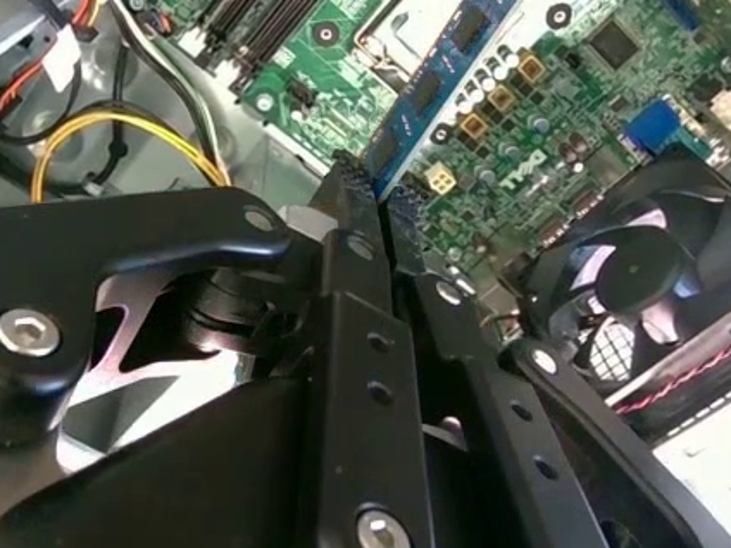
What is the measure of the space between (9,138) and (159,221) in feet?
0.666

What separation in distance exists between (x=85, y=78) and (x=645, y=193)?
26.3cm

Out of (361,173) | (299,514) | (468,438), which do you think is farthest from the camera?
(361,173)

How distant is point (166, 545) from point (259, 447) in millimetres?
18

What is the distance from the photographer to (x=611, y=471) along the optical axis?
0.101m

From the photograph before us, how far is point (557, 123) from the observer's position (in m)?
0.341

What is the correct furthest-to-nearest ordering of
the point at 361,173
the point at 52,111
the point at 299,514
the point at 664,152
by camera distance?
the point at 52,111 > the point at 664,152 > the point at 361,173 > the point at 299,514

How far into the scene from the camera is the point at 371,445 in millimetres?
75

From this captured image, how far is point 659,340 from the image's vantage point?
0.252 metres

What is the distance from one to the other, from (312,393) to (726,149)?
0.299 metres

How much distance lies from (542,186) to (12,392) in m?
0.325

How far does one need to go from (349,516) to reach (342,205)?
3.29 inches

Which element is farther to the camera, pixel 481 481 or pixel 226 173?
pixel 226 173

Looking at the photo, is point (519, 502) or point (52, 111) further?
point (52, 111)

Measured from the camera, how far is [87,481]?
0.210ft

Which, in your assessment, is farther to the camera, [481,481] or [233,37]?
[233,37]

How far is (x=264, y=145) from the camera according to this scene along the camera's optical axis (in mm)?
337

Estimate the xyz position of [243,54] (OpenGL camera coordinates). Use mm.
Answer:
(-55, 99, -303)

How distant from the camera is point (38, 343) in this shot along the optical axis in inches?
2.75

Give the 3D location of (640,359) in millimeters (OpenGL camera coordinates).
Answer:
(97, -30, -251)

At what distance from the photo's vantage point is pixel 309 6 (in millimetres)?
297

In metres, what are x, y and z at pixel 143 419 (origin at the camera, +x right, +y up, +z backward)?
(-0.078, -0.052, -0.237)

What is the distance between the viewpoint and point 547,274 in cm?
31.4
